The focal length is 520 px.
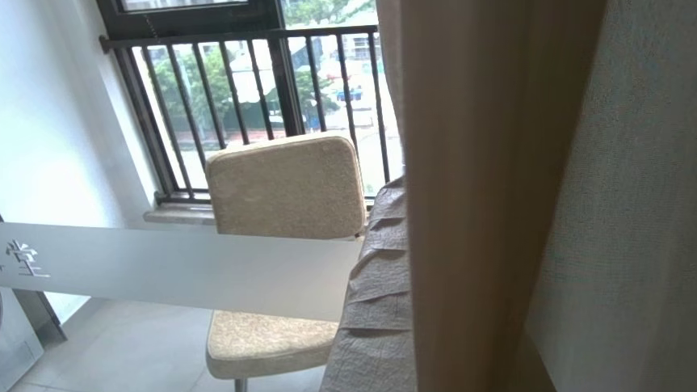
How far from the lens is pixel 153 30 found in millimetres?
2200

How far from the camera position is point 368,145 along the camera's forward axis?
84.01 inches

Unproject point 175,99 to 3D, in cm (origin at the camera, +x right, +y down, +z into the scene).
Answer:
(-74.6, -41.4, 232.8)

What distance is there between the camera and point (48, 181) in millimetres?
2151

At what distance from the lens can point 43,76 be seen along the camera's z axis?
2.13 meters

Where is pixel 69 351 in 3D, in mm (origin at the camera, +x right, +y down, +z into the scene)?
(-1122, 634, 2141)

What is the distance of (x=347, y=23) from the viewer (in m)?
1.98

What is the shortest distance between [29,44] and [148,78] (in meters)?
0.44

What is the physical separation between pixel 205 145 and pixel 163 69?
1.183ft

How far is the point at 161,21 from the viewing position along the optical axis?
2.17 metres

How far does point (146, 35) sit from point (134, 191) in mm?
725

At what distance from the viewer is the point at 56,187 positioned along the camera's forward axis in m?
2.19

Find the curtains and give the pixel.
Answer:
(488, 204)

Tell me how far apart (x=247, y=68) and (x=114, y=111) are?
0.64m

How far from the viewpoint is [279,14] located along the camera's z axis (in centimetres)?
203.1
